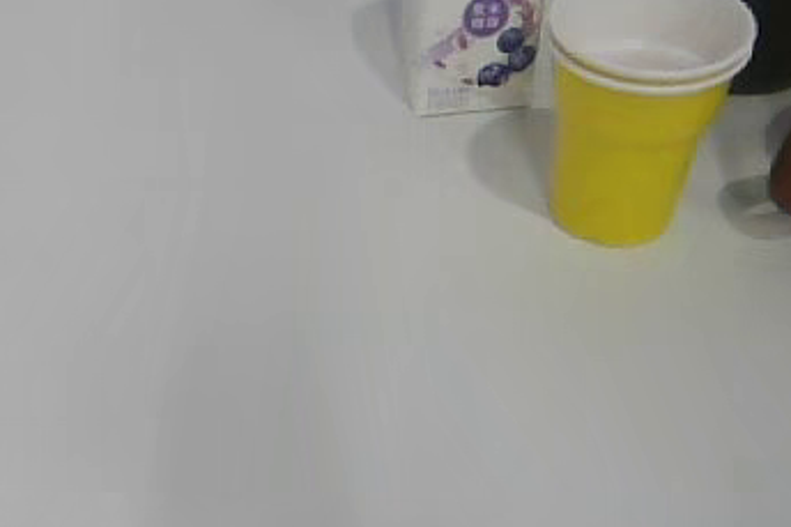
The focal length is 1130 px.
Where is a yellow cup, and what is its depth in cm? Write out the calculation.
Position in the image: (638, 104)
Edge pixels: (553, 107), (720, 107)
Apparent span = 720 − 553 = 167 px
True span ≈ 5.8 cm
Distance = focal length × true span ÷ apparent span = 1130 × 5.8 ÷ 167 = 39.2 cm
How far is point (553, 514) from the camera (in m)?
0.357
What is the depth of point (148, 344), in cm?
41.5
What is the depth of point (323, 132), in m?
0.505
